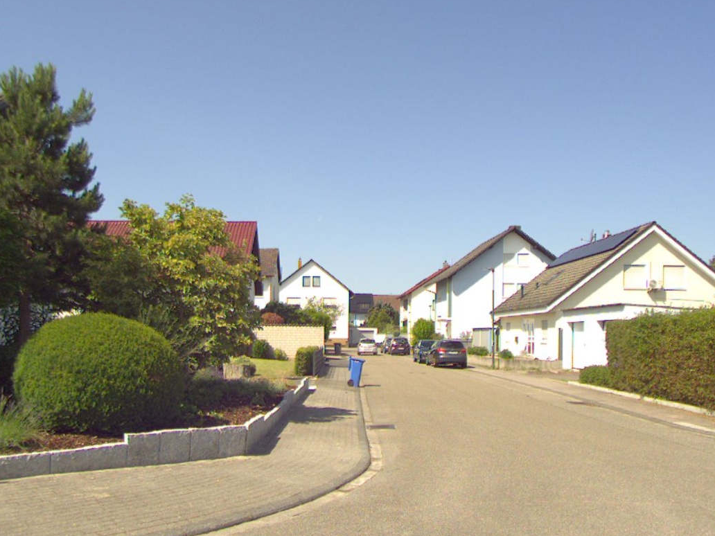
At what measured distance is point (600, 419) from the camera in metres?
13.6

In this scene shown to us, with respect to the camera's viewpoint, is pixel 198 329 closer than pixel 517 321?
Yes

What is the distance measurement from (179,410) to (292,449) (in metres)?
2.34

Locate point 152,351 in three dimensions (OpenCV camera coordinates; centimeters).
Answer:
(-268, 103, 861)

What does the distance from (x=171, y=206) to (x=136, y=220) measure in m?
0.72

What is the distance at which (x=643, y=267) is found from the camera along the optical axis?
128ft

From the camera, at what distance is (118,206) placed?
40.0 ft

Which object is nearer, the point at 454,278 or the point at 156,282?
the point at 156,282

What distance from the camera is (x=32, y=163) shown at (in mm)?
11839

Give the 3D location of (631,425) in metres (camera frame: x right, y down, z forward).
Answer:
(4.89, 2.76, 12.77)

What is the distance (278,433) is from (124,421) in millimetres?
2594

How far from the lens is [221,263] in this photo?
38.3 ft

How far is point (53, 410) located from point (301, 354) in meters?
17.8

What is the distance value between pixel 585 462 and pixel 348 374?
44.7 ft

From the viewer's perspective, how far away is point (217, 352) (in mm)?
12900

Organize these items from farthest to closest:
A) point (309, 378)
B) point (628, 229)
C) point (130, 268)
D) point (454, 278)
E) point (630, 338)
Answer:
point (454, 278), point (628, 229), point (309, 378), point (630, 338), point (130, 268)

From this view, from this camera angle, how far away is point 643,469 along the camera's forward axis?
8.29 m

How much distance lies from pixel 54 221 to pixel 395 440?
6872mm

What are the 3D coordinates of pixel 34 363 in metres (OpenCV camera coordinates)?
(-3.88, 1.10, 7.77)

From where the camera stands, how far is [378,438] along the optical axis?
1042 centimetres

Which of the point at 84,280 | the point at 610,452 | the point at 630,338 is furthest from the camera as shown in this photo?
the point at 630,338

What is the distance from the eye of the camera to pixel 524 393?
1878 cm

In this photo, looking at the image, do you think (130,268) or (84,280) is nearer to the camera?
(130,268)
